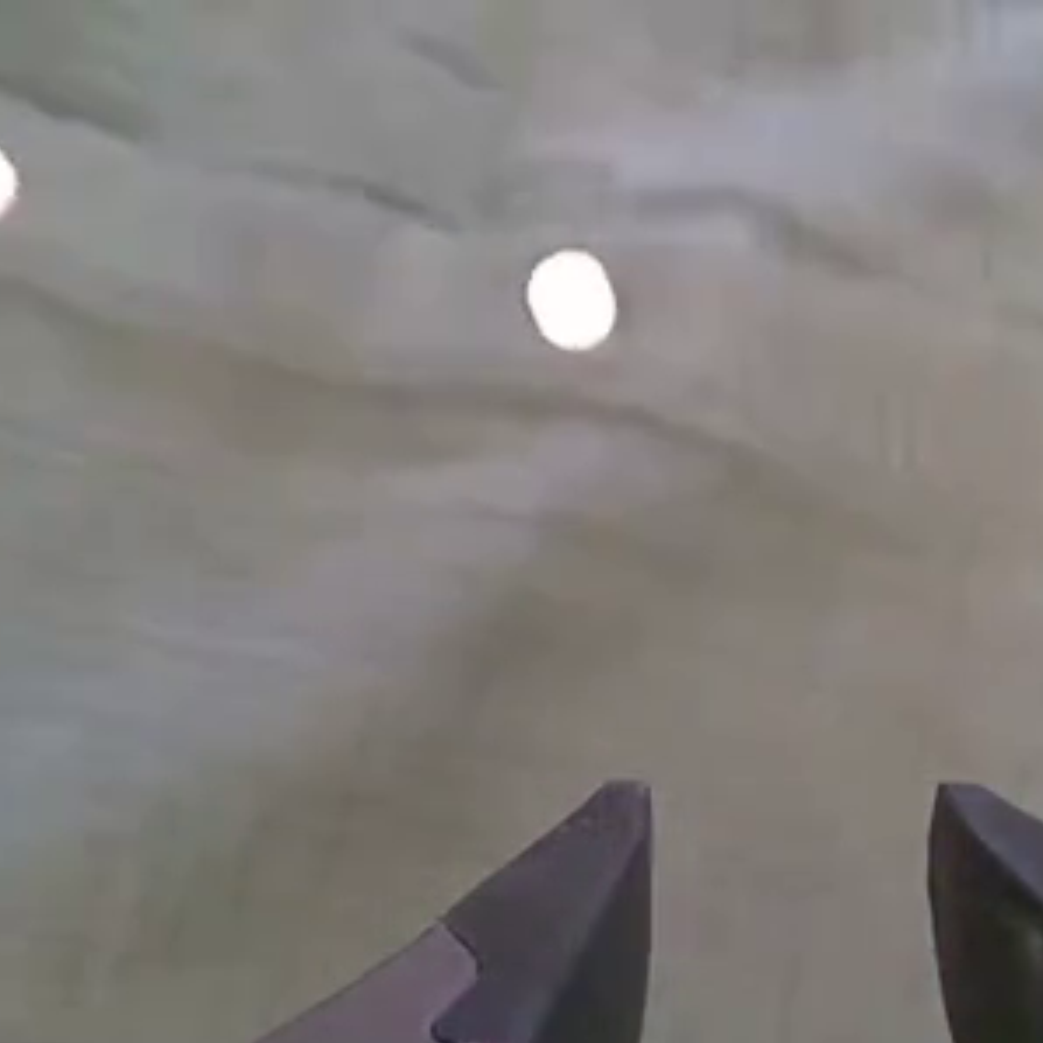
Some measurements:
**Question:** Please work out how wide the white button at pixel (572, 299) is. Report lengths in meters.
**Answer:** 0.012 m

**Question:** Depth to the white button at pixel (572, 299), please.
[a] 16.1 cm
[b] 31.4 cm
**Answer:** [a] 16.1 cm

